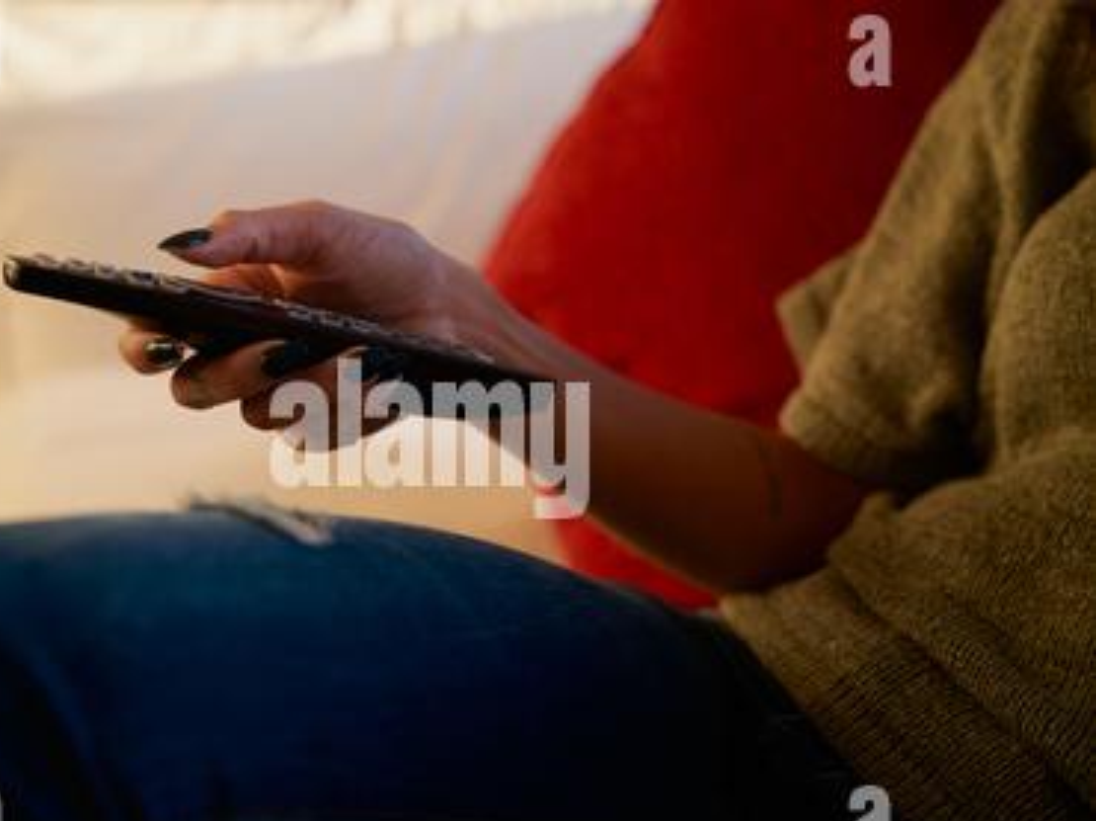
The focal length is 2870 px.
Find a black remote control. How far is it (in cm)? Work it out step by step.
Location: (247, 321)
Opposite edges: (4, 268), (537, 380)
Apparent size = √((537 − 4)² + (380 − 268)²) = 545 px
Actual size ≈ 19.5 cm
Distance from the camera = focal length × actual size ÷ apparent size = 2870 × 19.5 ÷ 545 = 102.7 cm
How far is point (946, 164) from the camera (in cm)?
131.7
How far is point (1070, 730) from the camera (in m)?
1.11
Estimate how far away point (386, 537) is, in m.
1.11
